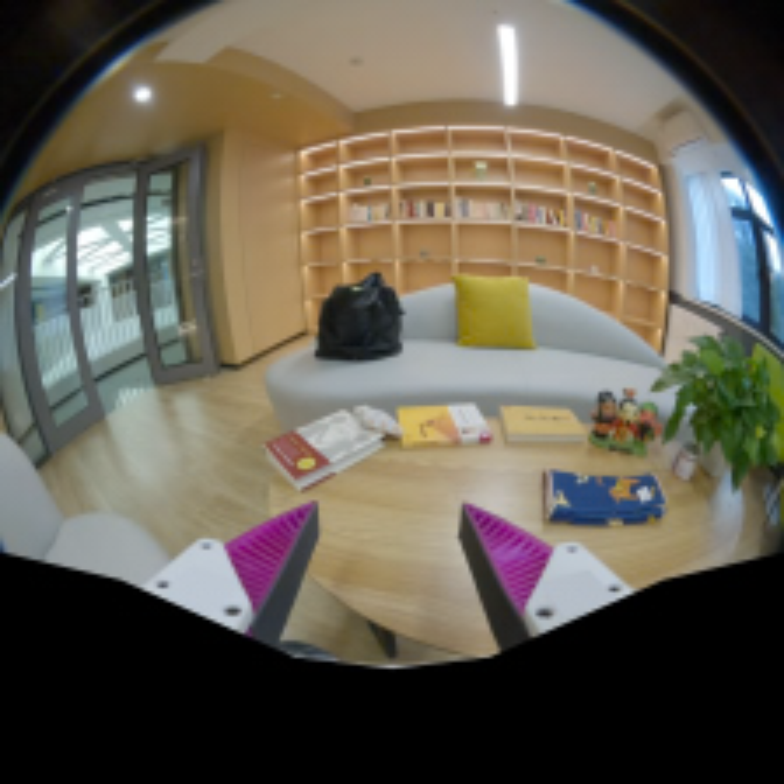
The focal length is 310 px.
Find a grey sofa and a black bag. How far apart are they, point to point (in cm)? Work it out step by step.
Grey sofa: pixel (456, 362), depth ≈ 127.4 cm
Black bag: pixel (358, 320), depth ≈ 121.0 cm
Offset in the image plane ≈ 43.9 cm
Depth offset = 127.4 - 121.0 = 6.4 cm
Straight-line distance = √(offset in the image plane² + depth offset²) = √(43.9² + 6.4²) = 44.4 cm
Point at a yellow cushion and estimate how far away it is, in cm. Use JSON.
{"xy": [495, 313], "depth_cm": 142.1}
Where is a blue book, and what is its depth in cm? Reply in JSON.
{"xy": [603, 498], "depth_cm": 42.8}
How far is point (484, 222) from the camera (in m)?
2.405
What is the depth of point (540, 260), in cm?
246.6
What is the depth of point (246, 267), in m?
2.277
